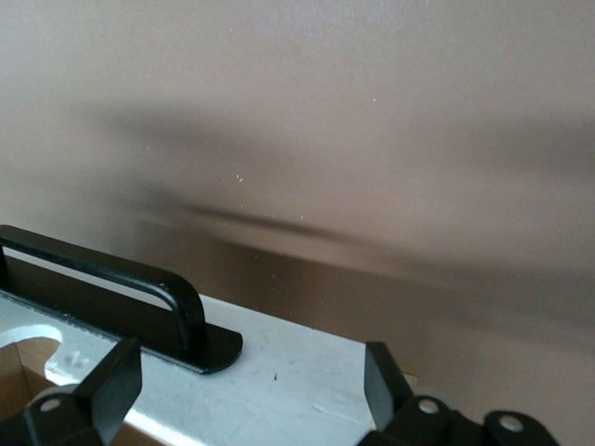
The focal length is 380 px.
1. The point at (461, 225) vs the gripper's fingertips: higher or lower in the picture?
higher
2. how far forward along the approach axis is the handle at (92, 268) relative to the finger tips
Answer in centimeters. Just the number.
3.9
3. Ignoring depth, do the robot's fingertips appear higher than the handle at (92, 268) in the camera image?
no
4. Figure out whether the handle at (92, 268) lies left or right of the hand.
left
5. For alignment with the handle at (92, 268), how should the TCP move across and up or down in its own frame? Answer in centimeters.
left: 8.8 and up: 2.5
